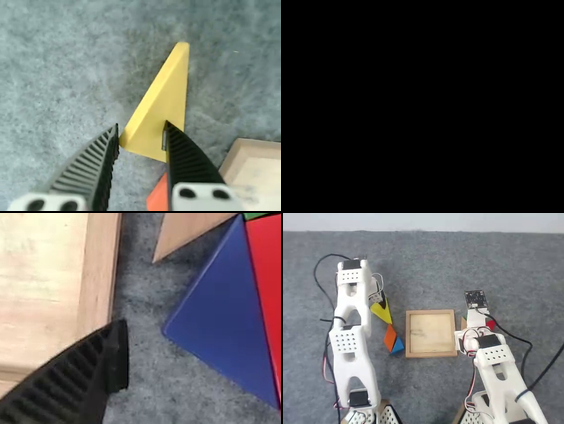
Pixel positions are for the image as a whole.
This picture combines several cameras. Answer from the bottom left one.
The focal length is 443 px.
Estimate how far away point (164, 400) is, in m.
0.160
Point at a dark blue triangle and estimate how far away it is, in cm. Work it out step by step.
Location: (230, 314)
Edges: (162, 330), (261, 312)
Size in pixels = √((261 - 162)² + (330 - 312)²) = 101 px
Physical size ≈ 3.4 cm
Depth = focal length × physical size / size in pixels = 443 × 3.4 / 101 = 14.9 cm
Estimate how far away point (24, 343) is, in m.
0.162
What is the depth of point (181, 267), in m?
0.159
